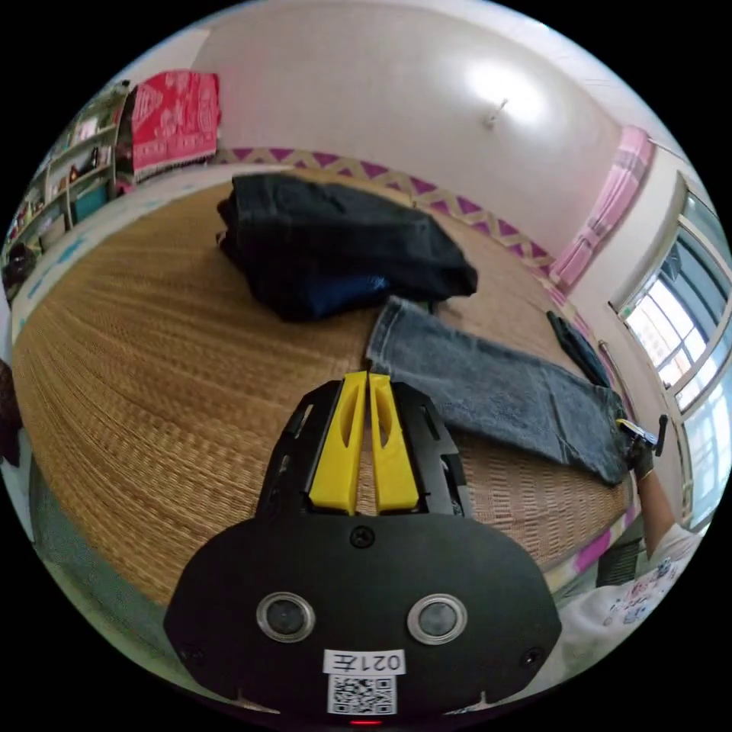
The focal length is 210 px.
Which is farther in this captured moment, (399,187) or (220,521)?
(399,187)

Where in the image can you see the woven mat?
(152, 366)

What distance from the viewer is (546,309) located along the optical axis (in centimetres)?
76.9

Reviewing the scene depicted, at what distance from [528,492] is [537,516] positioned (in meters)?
0.045

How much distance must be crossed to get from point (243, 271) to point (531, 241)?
2241 mm

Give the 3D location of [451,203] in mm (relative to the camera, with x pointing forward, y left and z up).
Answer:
(1327, -641, 1354)

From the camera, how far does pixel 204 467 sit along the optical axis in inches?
5.92

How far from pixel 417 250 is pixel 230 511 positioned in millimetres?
378

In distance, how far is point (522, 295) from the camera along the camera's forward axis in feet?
2.385

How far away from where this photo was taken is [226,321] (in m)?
0.243

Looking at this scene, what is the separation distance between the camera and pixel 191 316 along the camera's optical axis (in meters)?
0.228

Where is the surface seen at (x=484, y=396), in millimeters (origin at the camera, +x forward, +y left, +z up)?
(307, -177, -36)

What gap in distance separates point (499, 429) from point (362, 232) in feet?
1.056

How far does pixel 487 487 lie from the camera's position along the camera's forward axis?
0.229 metres

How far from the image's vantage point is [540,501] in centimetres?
23.3

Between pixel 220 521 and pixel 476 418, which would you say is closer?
pixel 220 521

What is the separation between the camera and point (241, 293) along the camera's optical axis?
276mm
